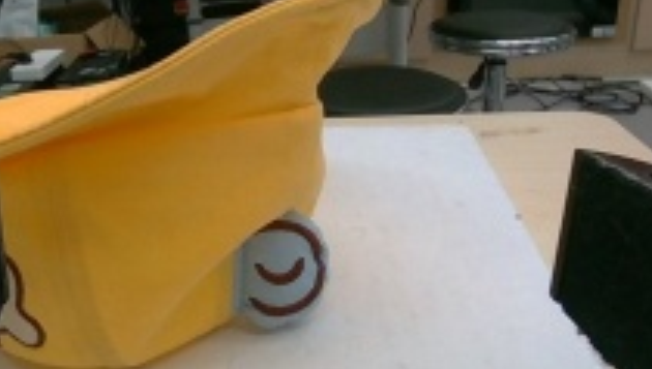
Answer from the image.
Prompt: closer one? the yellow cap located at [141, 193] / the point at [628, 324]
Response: The point at [628, 324].

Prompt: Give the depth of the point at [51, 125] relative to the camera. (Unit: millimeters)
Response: It's 175 millimeters away.

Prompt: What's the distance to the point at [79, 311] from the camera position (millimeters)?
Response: 202 millimeters.

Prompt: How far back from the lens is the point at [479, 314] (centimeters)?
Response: 26.8 centimeters, roughly.

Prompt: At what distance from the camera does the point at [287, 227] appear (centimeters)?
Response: Maybe 24.3 centimeters.

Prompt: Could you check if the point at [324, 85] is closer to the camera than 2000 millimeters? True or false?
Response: true

